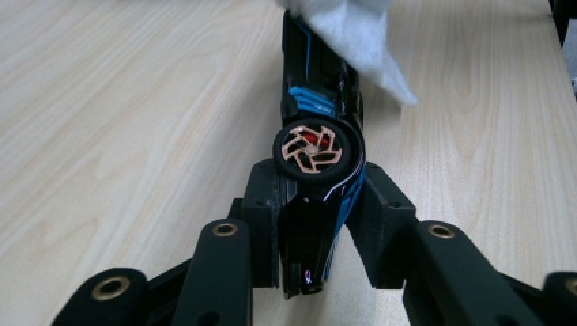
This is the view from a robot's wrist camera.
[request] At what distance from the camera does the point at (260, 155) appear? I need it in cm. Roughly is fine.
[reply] 16
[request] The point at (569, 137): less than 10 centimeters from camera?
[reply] Nope.
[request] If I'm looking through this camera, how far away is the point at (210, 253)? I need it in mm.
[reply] 62
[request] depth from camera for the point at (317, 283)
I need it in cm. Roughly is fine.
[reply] 9
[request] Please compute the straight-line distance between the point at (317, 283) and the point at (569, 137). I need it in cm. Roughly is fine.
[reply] 18
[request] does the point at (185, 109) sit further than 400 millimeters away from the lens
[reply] Nope.
